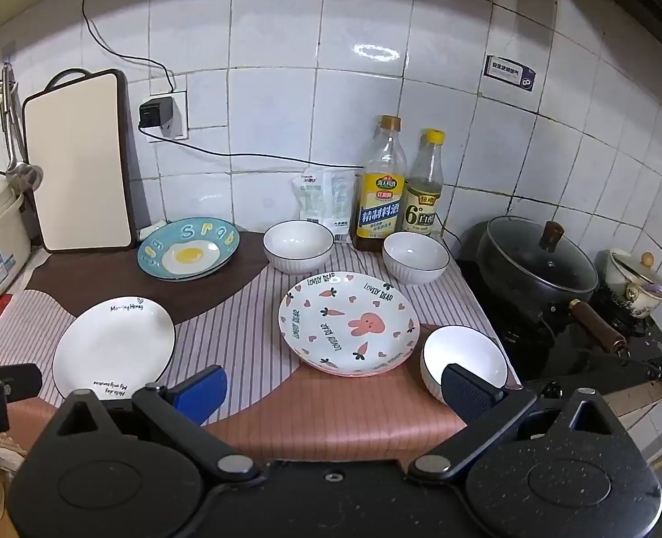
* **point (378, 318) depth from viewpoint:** 51.0 cm
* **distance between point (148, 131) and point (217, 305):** 37.4 cm
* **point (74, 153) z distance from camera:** 49.0 cm
